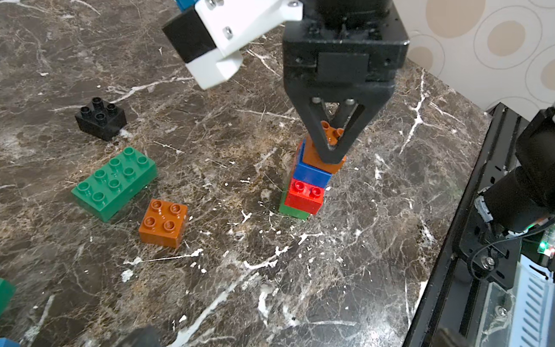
i need the depth for the point at (56, 170)
Use metres. Just the number. 0.283
Range to the point at (1, 280)? Use metres. Just the number. 0.207
Which is farther from the spot the photo was taken from, the point at (549, 46) or the point at (432, 319)? point at (549, 46)
Which is closest to the camera between the point at (529, 135) and the point at (168, 71)? point at (529, 135)
What's the camera's distance to the point at (490, 203)? Use metres. Just the number. 0.356
